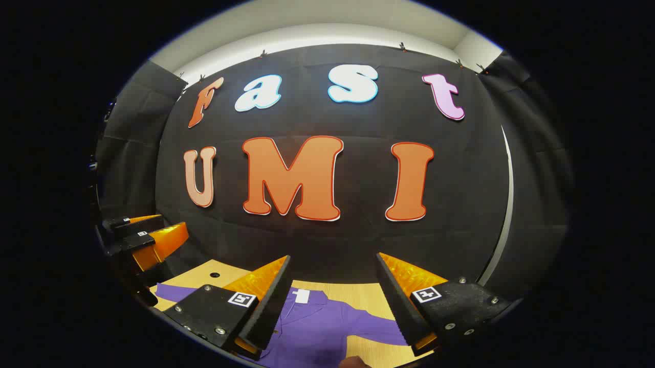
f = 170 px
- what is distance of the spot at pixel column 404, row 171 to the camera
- 49.1 cm.
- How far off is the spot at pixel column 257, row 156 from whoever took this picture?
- 50.8 cm.
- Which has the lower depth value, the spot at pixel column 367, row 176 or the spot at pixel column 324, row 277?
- The spot at pixel column 367, row 176.
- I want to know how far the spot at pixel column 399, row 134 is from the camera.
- 47.2 cm.
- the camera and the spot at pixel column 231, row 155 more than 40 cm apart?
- Yep.
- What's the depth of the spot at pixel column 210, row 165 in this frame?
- 53.4 cm.
